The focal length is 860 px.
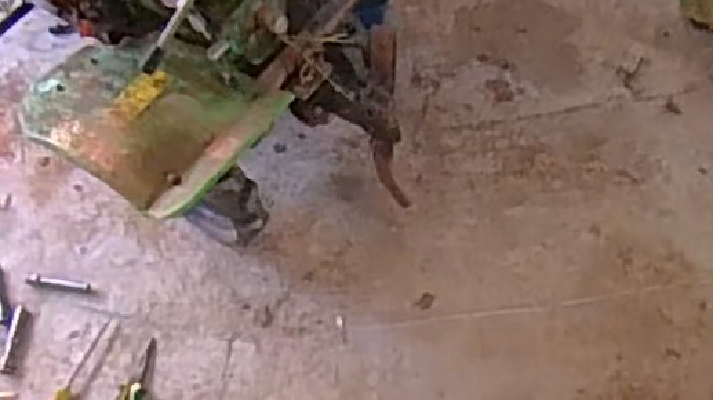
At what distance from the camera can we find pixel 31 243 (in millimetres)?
1652

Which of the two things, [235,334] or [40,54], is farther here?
[40,54]

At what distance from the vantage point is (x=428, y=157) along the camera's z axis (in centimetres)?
174.0

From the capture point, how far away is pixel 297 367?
4.971 ft

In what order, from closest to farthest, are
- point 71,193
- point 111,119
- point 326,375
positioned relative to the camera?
point 111,119
point 326,375
point 71,193

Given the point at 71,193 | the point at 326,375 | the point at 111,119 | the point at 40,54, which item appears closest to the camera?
the point at 111,119

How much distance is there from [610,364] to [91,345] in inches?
36.42

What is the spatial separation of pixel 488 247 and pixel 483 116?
311mm

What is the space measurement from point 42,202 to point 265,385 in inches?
23.32

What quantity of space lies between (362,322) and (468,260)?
24.3 centimetres

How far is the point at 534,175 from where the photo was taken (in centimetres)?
173.0

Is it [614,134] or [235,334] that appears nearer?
[235,334]

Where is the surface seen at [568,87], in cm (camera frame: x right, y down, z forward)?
(46.3, -24.5, 184.8)

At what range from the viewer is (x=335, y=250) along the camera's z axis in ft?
5.353

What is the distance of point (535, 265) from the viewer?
1621 millimetres

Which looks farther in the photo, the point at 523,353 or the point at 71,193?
the point at 71,193

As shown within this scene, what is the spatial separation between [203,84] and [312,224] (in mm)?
409

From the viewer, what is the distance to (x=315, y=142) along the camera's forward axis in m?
1.809

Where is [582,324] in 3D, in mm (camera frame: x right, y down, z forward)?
(419, 231, 1553)

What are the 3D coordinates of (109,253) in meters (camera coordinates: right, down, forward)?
(-0.463, 0.101, 1.648)

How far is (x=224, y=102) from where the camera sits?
1.351 m

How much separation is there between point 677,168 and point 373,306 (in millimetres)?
690

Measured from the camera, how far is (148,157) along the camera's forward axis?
129.3 cm
